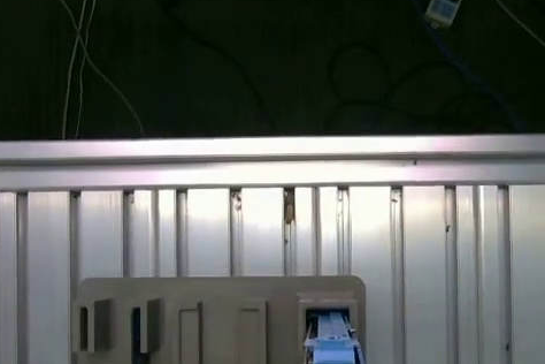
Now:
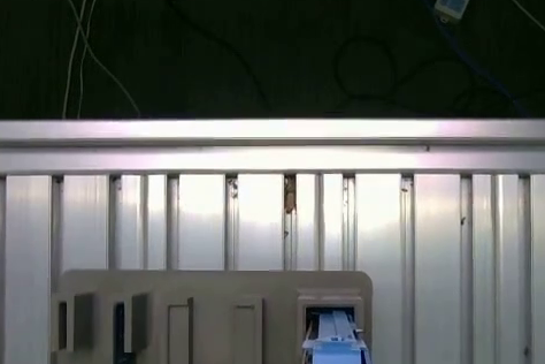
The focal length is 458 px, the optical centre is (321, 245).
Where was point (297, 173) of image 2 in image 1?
[295, 186]
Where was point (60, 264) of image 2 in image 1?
[79, 273]
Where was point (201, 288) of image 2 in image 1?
[210, 293]
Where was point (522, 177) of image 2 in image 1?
[501, 188]
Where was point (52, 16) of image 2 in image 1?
[51, 26]
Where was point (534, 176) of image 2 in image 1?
[512, 187]
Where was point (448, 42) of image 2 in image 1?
[440, 47]
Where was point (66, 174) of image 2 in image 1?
[83, 190]
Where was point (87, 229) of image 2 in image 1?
[104, 241]
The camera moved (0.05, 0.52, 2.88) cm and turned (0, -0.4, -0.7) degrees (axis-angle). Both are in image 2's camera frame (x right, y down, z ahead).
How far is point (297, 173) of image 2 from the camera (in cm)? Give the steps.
Same point in image 1: (295, 186)
Lens distortion: small
Corrected for the turn = (295, 186) rotated by (0, 0.4, 0.7) degrees = (299, 186)
Disparity in y = 186 − 173 = 13 px
Pixels from centre = 186 − 245 = -59 px
Depth = (focal length × move down − pixels from centre × move ahead) / disparity = (458 × 0.52 − (-59) × 2.88) / 13 = (238.16 − (-169.92)) / 13 = 408.08 / 13 = 31.4 cm
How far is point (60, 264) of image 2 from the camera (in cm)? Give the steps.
Same point in image 1: (79, 273)
Lens distortion: small
Corrected for the turn = (79, 273) rotated by (0, 0.4, 0.7) degrees = (83, 270)
Disparity in x = 83 − 60 = 23 px
Pixels from centre = 83 − 321 = -238 px
Depth = (focal length × move right − pixels from centre × move ahead) / disparity = (458 × 0.05 − (-238) × 2.88) / 23 = (22.9 − (-685.44)) / 23 = 708.34 / 23 = 30.8 cm
